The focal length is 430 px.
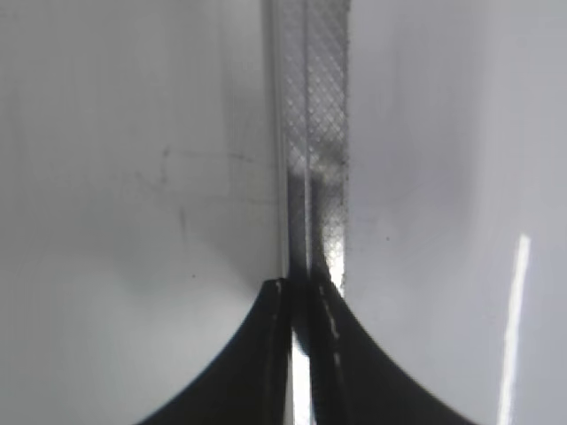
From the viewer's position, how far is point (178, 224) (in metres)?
0.120

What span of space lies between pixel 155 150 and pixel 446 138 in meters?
0.078

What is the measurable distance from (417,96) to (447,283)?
5.6cm

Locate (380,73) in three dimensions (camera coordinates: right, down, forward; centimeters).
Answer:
(2.5, -3.2, 11.1)

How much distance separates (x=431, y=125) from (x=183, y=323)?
0.090 meters

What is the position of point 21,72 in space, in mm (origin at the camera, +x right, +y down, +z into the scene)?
(-63, -30, 106)

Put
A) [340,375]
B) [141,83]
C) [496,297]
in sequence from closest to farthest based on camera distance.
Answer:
[340,375] < [141,83] < [496,297]

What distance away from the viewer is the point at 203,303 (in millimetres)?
128

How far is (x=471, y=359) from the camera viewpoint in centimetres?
13.8

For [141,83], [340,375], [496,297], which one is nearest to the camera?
[340,375]

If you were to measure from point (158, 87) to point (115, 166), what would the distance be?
2.4 cm

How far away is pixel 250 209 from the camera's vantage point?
12.1 centimetres

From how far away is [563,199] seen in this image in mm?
127

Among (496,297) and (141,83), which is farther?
(496,297)

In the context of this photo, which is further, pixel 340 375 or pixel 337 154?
pixel 337 154

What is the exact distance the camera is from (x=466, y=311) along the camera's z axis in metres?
0.133

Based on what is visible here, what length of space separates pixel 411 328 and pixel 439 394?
27 mm

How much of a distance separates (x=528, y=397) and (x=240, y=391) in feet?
0.396

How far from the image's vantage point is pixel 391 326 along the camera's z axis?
0.432 feet

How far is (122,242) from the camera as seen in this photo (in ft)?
0.395

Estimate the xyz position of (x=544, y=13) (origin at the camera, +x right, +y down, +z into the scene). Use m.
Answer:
(0.066, -0.047, 0.111)

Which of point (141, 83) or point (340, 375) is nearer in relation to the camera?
point (340, 375)

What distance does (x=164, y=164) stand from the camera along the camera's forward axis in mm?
116
